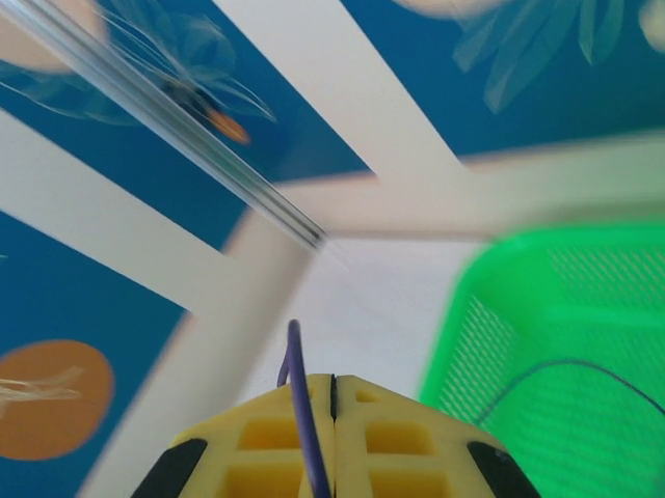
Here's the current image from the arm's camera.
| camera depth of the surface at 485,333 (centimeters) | 37.2 |
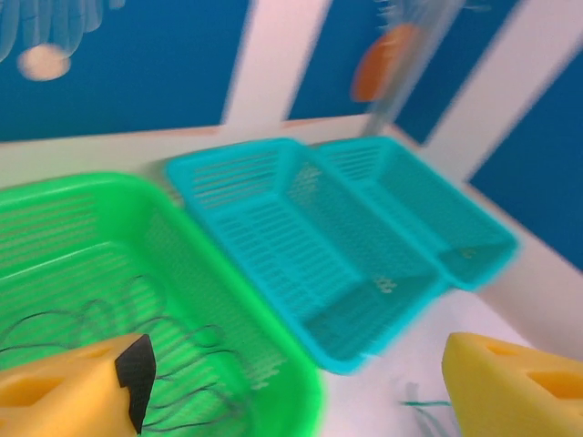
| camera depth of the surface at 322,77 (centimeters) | 60.9 |
